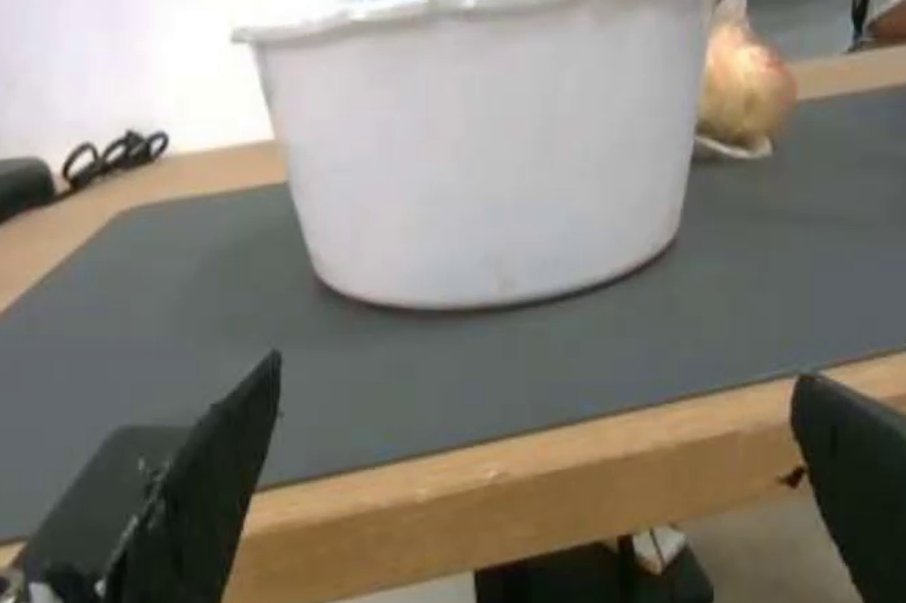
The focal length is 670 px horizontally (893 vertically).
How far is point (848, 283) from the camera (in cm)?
26.3
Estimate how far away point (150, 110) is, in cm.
75.8
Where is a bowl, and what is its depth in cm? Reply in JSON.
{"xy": [484, 133], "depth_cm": 24.1}
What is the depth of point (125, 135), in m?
0.710
